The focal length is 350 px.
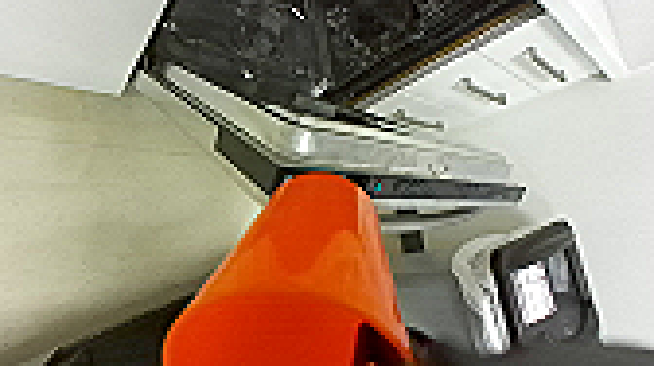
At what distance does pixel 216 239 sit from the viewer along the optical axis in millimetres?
1065

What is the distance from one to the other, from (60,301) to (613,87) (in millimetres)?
1572

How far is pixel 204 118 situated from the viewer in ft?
1.582

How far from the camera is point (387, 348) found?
10.0cm

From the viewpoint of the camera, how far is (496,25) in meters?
0.809

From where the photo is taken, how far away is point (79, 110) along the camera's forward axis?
0.920 meters

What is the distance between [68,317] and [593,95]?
1541 mm

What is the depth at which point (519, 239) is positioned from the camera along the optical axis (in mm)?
818

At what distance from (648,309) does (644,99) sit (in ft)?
1.914

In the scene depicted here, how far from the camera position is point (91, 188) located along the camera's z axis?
0.893 m

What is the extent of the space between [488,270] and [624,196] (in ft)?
1.979

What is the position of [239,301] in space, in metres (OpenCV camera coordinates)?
(-0.025, 0.034, 0.100)

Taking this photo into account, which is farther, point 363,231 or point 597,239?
point 597,239

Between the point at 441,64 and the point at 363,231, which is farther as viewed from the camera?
the point at 441,64

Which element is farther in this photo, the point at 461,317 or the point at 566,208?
the point at 566,208

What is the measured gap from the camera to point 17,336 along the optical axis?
0.736 metres

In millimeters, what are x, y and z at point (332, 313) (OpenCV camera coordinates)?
(2, 37, 99)
